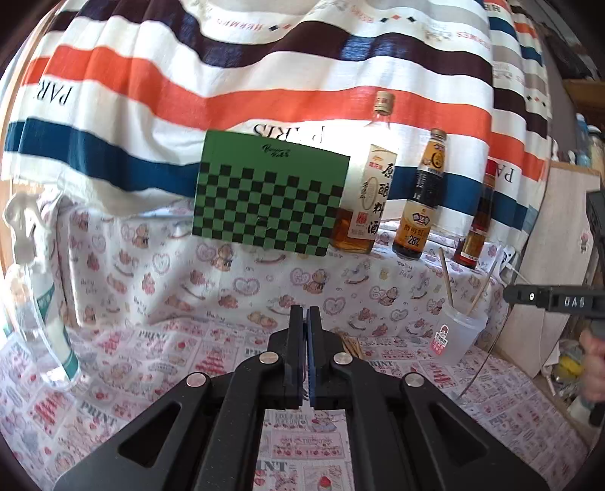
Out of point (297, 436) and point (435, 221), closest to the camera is point (297, 436).
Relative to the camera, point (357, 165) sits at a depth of 301 millimeters.
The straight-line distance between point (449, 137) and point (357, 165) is 213 millimeters.
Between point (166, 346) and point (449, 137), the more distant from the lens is point (449, 137).
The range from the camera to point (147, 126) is 233 millimeters.
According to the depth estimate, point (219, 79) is 279 millimeters from the camera.
